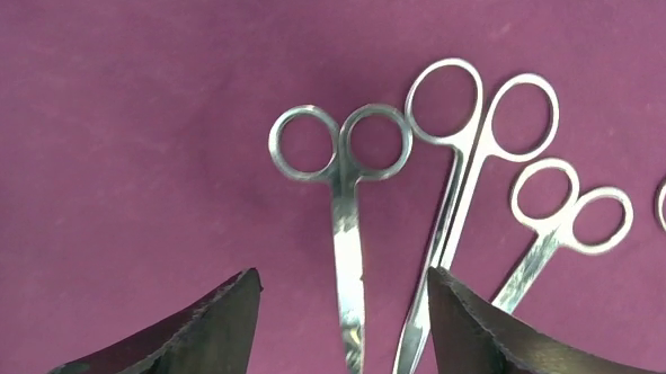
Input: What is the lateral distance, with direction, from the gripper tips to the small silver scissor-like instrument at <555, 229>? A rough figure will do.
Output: 8 cm right.
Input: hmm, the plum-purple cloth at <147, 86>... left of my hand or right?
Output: Left.
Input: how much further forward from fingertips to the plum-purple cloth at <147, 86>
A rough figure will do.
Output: 6 cm.
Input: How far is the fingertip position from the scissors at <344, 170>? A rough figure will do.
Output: 4 cm.
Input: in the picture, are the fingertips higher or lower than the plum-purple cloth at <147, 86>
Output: Lower.
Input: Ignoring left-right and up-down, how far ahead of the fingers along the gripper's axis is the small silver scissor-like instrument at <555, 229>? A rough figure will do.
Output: 3 cm.
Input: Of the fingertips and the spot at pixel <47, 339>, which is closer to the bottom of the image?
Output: The spot at pixel <47, 339>.
